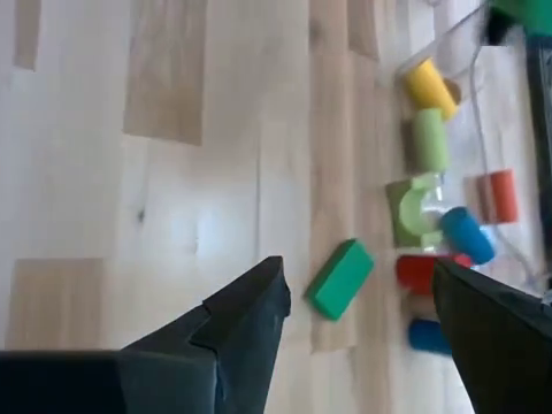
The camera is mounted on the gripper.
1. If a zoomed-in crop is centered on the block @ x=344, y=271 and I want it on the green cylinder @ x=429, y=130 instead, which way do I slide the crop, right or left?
right
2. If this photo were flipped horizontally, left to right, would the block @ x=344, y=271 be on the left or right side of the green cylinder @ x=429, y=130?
right
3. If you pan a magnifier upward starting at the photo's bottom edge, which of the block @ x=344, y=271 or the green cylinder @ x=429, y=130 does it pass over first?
the block
